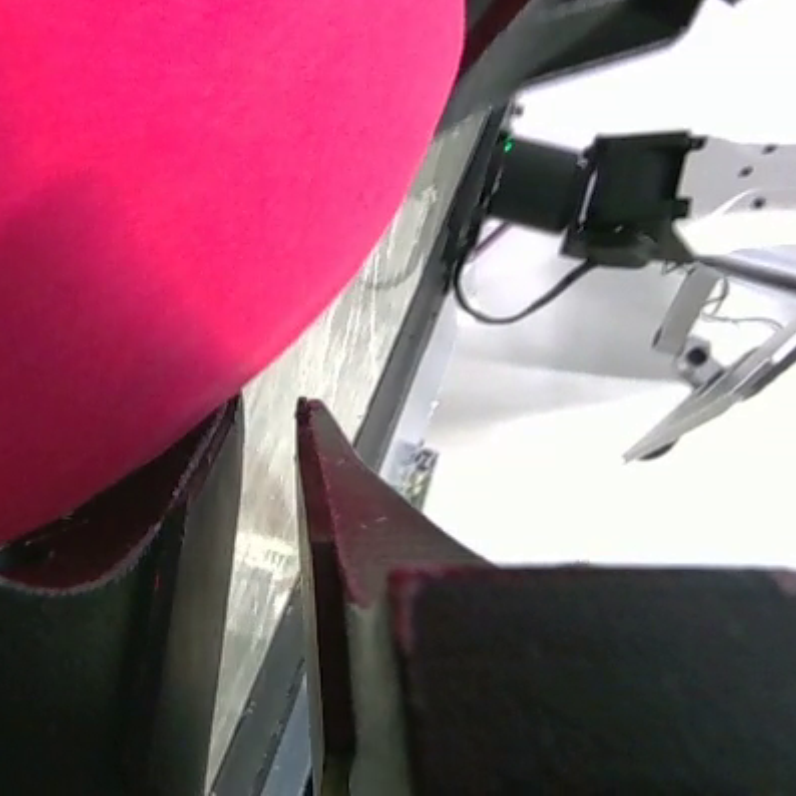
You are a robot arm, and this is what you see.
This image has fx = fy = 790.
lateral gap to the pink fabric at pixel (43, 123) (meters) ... 0.019 to the left
